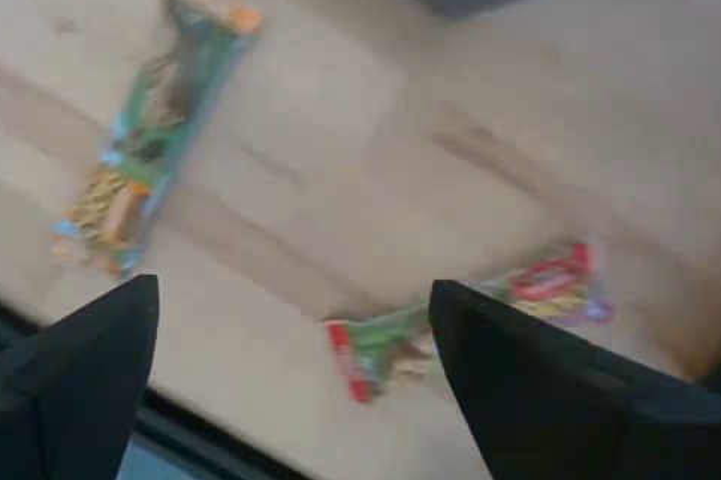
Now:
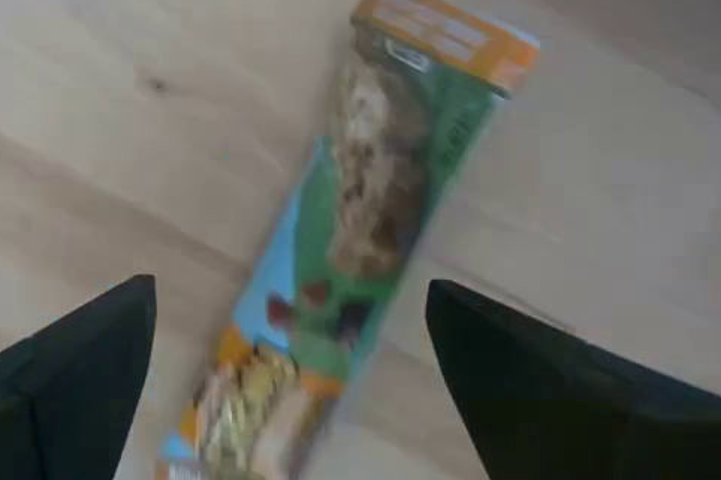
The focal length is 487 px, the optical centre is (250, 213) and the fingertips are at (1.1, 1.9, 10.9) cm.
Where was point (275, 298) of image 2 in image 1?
[118, 139]
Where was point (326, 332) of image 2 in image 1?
[141, 157]
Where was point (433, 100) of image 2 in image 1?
[204, 35]
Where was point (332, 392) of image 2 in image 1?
[144, 193]
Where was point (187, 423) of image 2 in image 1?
[70, 214]
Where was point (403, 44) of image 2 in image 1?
[186, 8]
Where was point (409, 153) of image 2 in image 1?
[188, 65]
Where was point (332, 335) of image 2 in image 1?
[145, 160]
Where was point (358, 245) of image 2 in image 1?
[158, 109]
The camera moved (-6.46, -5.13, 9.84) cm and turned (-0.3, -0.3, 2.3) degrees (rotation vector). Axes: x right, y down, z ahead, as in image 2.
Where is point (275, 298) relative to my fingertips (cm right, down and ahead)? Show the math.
Match in image 1: (118, 139)
Lens distortion: small
Corrected for the turn = (118, 139) rotated by (0.3, 0.3, -2.3) degrees = (118, 142)
Parallax in x = 118 - 275 = -157 px
Pixels from centre = 118 - 250 = -132 px
Depth = (focal length × move right - pixels from centre × move ahead) / parallax = (487 × (-6.46) - (-132) × 9.84) / (-157) = (-3146.02 - (-1298.88)) / (-157) = -1847.14 / (-157) = 11.8 cm
Right of the camera = (x - centre x) × depth / focal length = (275 - 250) × 11.8 / 487 = 0.6 cm
Down from the camera = (y - centre y) × depth / focal length = (298 - 213) × 11.8 / 487 = 2.1 cm
From the fingertips = (right, down, depth) - fingertips = (0.6, 2.1, 11.8) - (1.1, 1.9, 10.9) = (-0.5, 0.2, 0.9) cm
Between the fingers? maybe
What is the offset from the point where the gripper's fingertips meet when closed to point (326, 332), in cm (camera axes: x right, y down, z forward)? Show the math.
Match in image 1: (141, 157)
Lens distortion: small
Corrected for the turn = (141, 157) rotated by (0.3, 0.3, -2.3) degrees = (141, 159)
Parallax in x = 141 - 326 = -185 px
Pixels from centre = 141 - 250 = -109 px
Depth = (focal length × move right - pixels from centre × move ahead) / parallax = (487 × (-6.46) - (-109) × 9.84) / (-185) = (-3146.02 - (-1072.56)) / (-185) = -2073.46 / (-185) = 11.2 cm
Right of the camera = (x - centre x) × depth / focal length = (326 - 250) × 11.2 / 487 = 1.7 cm
Down from the camera = (y - centre y) × depth / focal length = (332 - 213) × 11.2 / 487 = 2.7 cm
From the fingertips = (right, down, depth) - fingertips = (1.7, 2.7, 11.2) - (1.1, 1.9, 10.9) = (0.6, 0.8, 0.3) cm
Between the fingers? yes
